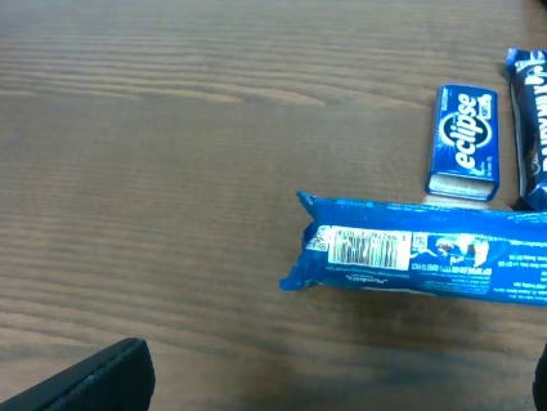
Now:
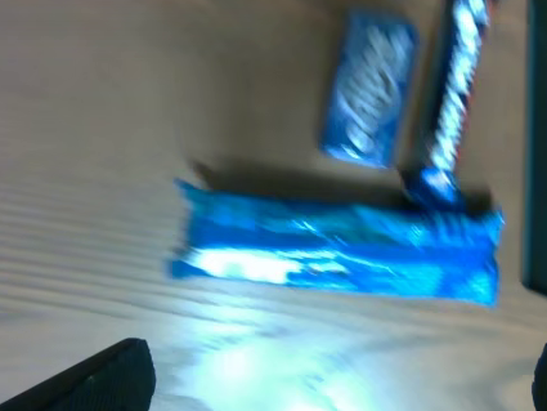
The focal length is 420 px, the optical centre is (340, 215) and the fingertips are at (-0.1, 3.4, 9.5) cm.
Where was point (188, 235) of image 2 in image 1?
[303, 240]
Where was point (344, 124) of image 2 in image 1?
[447, 150]
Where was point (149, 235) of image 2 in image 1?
[260, 266]
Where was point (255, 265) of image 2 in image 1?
[377, 243]
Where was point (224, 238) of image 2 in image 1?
[342, 217]
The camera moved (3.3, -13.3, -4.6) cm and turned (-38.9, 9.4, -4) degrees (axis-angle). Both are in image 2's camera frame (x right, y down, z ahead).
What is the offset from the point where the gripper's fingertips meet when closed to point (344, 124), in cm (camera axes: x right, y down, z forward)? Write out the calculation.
Same point in image 1: (447, 150)
Lens distortion: small
With the camera's turn undone = (447, 150) rotated by (38.9, -9.4, 4) degrees = (423, -224)
Shift in y = -224 - 124 = -348 px
Pixels from centre = -224 - 215 = -439 px
Depth = (focal length * move down - pixels from centre * move ahead) / shift = (420 * (-13.3) - (-439) * (-4.6)) / (-348) = (-5586 - 2019.4) / (-348) = -7605.4 / (-348) = 21.9 cm
Right of the camera = (x - centre x) * depth / focal length = (344 - 340) * 21.9 / 420 = 0.2 cm
Down from the camera = (y - centre y) * depth / focal length = (124 - 215) * 21.9 / 420 = -4.7 cm
Offset = (right, down, depth) - fingertips = (0.2, -4.7, 21.9) - (-0.1, 3.4, 9.5) = (0.3, -8.1, 12.4) cm
Between the fingers? no
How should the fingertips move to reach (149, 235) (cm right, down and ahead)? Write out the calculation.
Same point in image 1: (260, 266)
Lens distortion: small
With the camera's turn undone = (260, 266) rotated by (38.9, -9.4, 4) degrees = (168, -65)
Shift in y = -65 - 235 = -300 px
Pixels from centre = -65 - 215 = -280 px
Depth = (focal length * move down - pixels from centre * move ahead) / shift = (420 * (-13.3) - (-280) * (-4.6)) / (-300) = (-5586 - 1288) / (-300) = -6874 / (-300) = 22.9 cm
Right of the camera = (x - centre x) * depth / focal length = (149 - 340) * 22.9 / 420 = -10.4 cm
Down from the camera = (y - centre y) * depth / focal length = (235 - 215) * 22.9 / 420 = 1.1 cm
Offset = (right, down, depth) - fingertips = (-10.4, 1.1, 22.9) - (-0.1, 3.4, 9.5) = (-10.3, -2.3, 13.4) cm
Between the fingers? no
